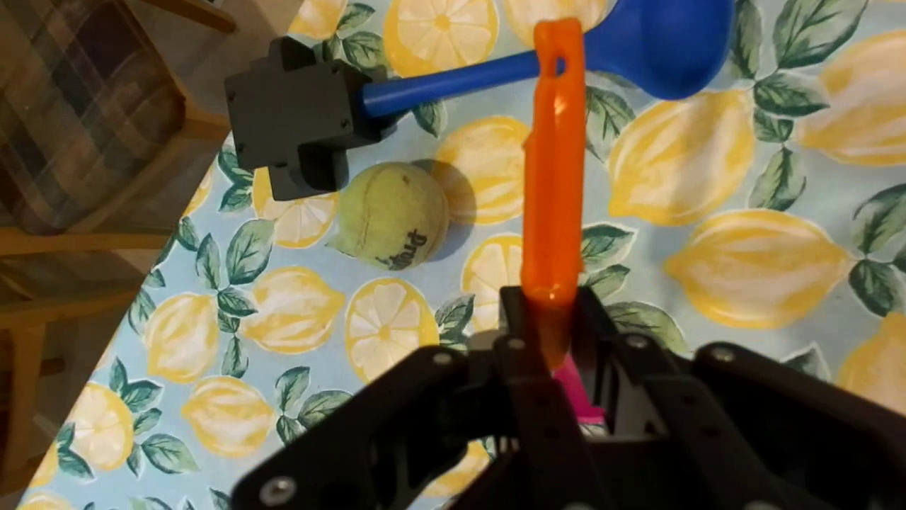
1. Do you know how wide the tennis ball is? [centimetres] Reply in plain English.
Edge to edge, the tennis ball spans 6.4 centimeters.
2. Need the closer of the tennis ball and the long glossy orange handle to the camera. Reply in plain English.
Weighing the tennis ball against the long glossy orange handle for camera distance, the nearer is the long glossy orange handle.
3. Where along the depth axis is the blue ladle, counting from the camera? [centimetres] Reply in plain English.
In camera coordinates, the blue ladle has a depth of 28.3 centimeters.
